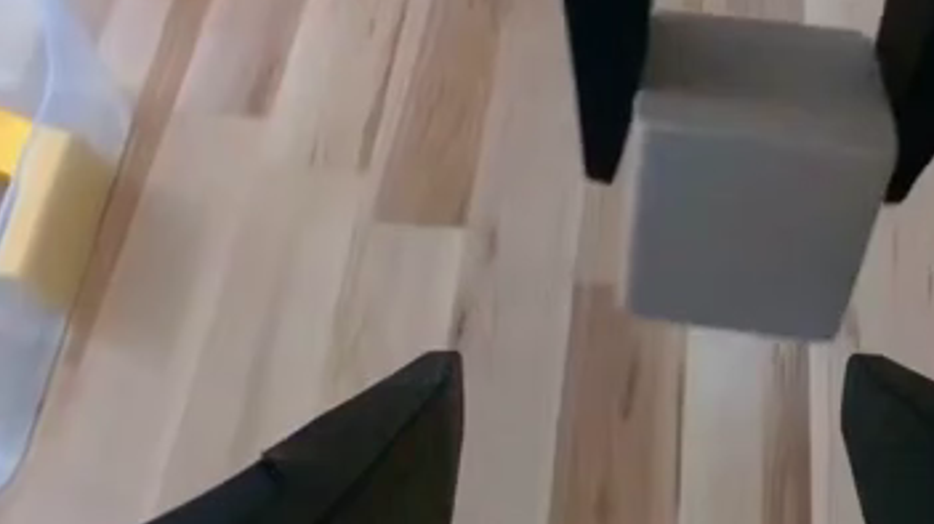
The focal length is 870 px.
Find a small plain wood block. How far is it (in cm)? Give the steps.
Position in the image: (43, 251)
Opposite edges: (32, 290), (77, 140)
Span in pixels = √((77 - 32)² + (290 - 140)²) = 157 px
Real span ≈ 5.9 cm
Depth = focal length × real span / span in pixels = 870 × 5.9 / 157 = 32.7 cm
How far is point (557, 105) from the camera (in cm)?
35.9
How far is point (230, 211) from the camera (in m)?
0.340
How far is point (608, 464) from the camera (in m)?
0.294
